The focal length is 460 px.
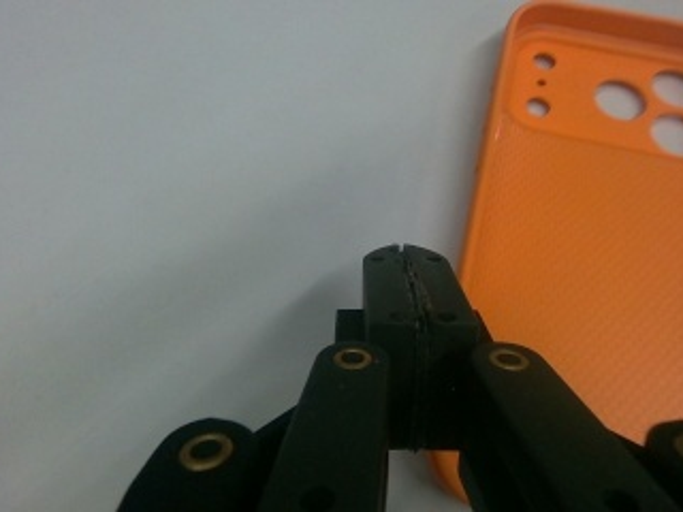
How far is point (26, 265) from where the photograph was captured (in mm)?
134

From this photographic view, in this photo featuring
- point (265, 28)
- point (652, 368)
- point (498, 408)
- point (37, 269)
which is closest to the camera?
point (498, 408)

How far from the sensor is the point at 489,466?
0.063 m

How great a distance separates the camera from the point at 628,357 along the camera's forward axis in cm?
11.2

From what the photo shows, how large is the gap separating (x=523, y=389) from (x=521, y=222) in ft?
0.249

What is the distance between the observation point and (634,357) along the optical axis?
0.112 meters

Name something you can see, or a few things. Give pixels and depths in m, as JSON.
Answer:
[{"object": "orange case", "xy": [624, 265], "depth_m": 0.122}]

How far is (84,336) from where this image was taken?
12.4 cm

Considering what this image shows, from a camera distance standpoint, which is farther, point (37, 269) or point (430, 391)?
point (37, 269)

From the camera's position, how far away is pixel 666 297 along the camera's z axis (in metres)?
0.117

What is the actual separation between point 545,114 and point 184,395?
13.4 centimetres

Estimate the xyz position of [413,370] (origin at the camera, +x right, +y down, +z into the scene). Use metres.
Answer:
(0.012, 0.019, 0.076)

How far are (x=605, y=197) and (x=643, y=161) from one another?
0.063 feet

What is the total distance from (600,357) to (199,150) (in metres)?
0.129

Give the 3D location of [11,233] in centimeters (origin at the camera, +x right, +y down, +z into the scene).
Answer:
(-9.6, -0.7, 13.9)

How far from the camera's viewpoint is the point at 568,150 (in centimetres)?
13.7

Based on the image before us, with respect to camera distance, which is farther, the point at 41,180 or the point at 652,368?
the point at 41,180

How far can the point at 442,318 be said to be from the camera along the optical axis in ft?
0.253
